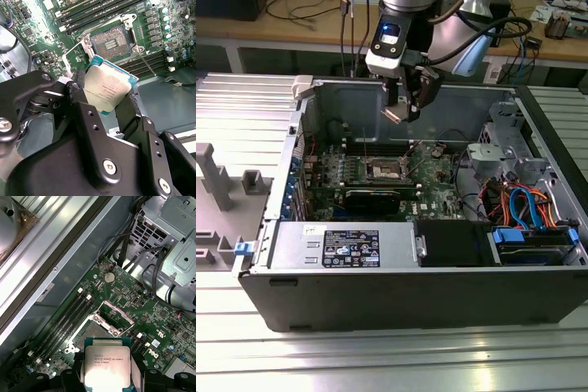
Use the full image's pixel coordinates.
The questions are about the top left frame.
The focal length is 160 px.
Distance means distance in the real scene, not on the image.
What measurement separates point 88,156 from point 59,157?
0.01 m

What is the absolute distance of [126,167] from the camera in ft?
0.25

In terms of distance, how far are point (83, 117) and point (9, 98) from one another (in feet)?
0.12

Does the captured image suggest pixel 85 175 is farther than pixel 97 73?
No

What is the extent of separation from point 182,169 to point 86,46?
231 millimetres

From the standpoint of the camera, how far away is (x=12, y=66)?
0.32 meters

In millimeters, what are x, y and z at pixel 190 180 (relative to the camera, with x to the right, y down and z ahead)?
(50, 45, 88)

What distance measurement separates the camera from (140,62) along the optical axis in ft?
0.98

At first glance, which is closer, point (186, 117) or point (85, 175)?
point (85, 175)

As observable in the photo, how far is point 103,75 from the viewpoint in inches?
5.46

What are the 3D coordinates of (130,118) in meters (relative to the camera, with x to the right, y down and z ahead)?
(0.026, 0.017, 0.131)

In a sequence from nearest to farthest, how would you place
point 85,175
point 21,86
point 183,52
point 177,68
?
point 85,175
point 21,86
point 183,52
point 177,68

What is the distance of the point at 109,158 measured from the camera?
66 mm

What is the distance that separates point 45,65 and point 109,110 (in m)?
0.19

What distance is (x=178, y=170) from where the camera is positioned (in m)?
0.10

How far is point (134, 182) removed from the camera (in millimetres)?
71

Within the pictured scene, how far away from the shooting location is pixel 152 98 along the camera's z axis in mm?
281

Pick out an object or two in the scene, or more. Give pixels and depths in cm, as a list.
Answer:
- cpu cover (77,52): 28.7 cm
